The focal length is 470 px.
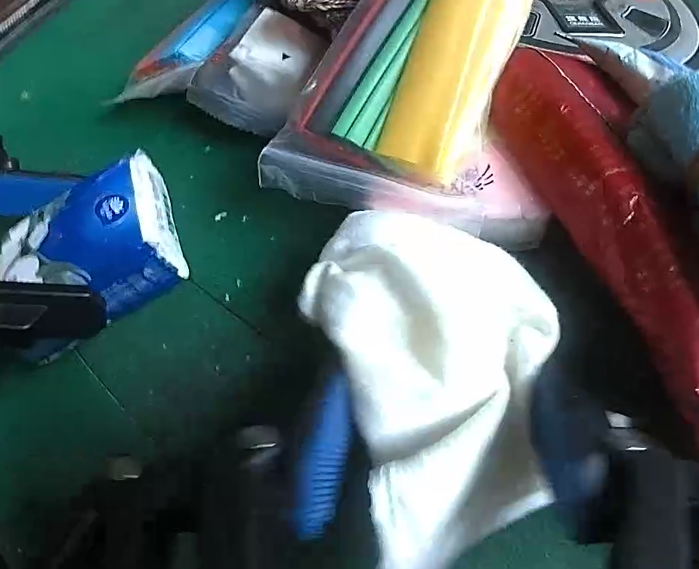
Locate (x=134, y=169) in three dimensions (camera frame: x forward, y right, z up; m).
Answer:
(0.143, -0.074, 0.036)

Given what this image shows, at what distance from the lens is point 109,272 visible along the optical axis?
13.9 centimetres

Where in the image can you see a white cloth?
(437, 352)

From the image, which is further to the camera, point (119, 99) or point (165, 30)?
point (165, 30)

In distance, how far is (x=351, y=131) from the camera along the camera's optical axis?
132mm

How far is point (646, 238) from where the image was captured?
0.341 feet

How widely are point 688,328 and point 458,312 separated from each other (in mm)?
59

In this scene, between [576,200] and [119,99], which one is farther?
[119,99]

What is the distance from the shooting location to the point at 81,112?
22.6 centimetres

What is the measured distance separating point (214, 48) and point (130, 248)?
10.5 cm

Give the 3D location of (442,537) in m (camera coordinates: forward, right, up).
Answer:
(0.098, 0.019, -0.060)

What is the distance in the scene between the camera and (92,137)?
8.36 inches

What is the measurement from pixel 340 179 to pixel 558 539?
0.122 meters

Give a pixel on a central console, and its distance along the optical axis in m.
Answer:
[596, 4], 0.218 m

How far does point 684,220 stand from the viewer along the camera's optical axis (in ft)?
0.333

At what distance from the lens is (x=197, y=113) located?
0.206 meters

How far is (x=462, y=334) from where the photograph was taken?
0.105 m

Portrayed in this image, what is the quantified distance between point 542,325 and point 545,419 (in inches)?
1.02

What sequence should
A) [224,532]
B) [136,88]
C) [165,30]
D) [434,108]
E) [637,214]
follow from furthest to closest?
1. [165,30]
2. [136,88]
3. [434,108]
4. [637,214]
5. [224,532]

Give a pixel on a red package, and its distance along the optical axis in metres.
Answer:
[634,238], 0.106 metres
